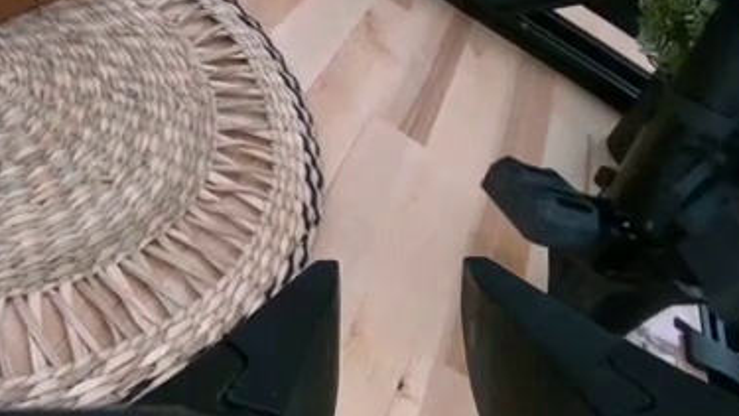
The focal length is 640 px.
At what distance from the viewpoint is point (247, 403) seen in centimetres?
6.1

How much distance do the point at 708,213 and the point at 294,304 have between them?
258mm

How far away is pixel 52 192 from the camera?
0.28 m

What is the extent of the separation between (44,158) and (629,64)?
21.40 inches

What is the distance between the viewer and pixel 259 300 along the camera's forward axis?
0.30 metres

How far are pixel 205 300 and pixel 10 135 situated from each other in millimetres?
119

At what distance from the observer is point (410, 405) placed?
1.002ft

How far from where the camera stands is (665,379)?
67 mm

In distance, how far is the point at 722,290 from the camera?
0.28 m

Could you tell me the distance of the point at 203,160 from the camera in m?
0.33

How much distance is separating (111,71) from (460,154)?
234 mm

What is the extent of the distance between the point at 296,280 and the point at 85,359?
185mm

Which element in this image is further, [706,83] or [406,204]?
[406,204]

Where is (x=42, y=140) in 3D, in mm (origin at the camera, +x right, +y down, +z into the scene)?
(-154, -32, 293)

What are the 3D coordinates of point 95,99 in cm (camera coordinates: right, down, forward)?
(-14.2, -5.6, 32.2)

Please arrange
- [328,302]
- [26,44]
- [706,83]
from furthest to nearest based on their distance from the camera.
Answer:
[26,44]
[706,83]
[328,302]

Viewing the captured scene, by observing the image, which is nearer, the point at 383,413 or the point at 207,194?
the point at 383,413

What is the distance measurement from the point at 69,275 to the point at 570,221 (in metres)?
0.22

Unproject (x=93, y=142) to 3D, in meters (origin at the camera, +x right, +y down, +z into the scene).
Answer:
(-0.136, -0.032, 0.307)

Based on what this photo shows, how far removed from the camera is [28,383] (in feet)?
0.76

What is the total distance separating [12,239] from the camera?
259 mm

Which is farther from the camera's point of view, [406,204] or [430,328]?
[406,204]

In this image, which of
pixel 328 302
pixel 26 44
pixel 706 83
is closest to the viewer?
pixel 328 302
